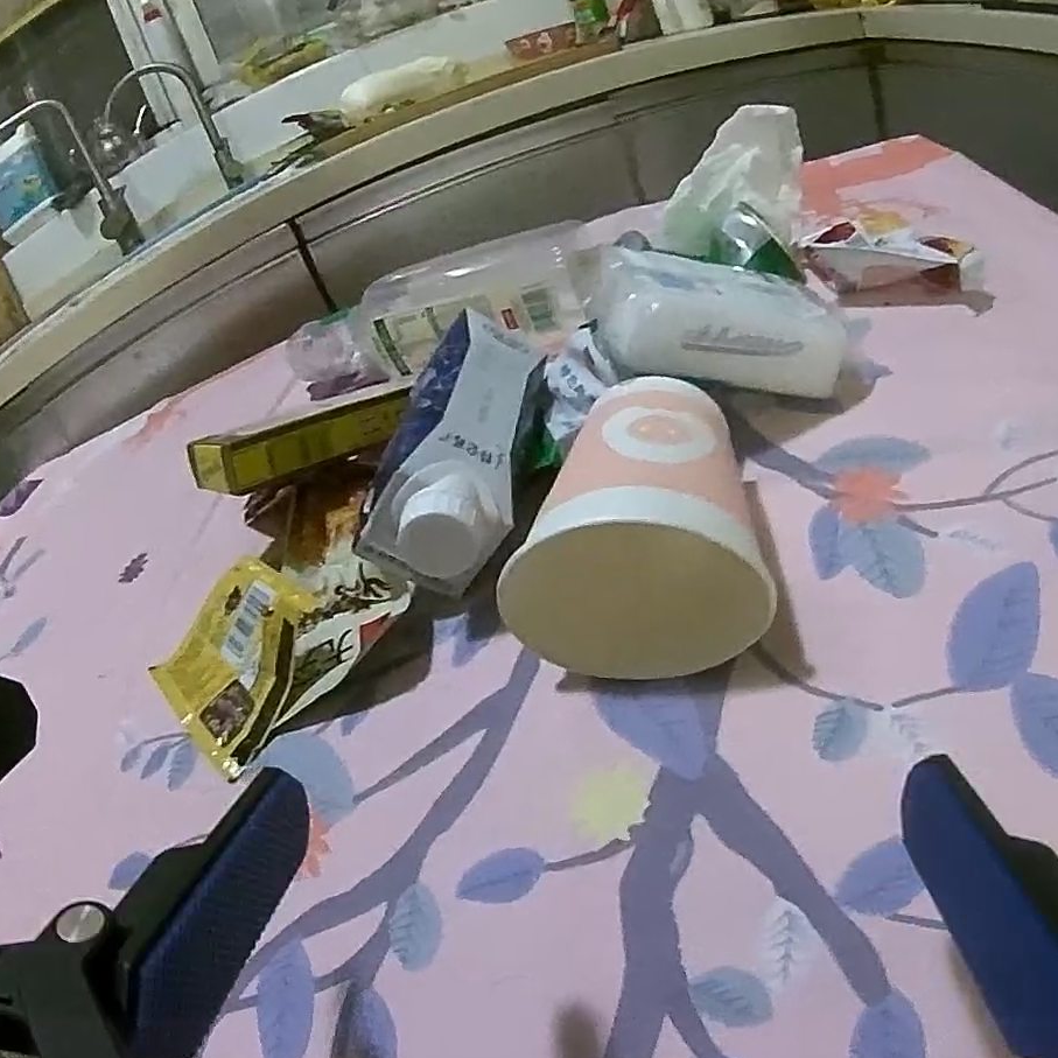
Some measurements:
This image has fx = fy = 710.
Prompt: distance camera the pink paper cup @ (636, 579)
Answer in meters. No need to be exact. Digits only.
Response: 0.19

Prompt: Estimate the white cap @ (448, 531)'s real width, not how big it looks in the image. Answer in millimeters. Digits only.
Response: 33

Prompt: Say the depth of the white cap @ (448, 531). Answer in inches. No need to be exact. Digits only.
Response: 9

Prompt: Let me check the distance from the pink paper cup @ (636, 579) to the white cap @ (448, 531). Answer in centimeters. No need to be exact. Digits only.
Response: 7

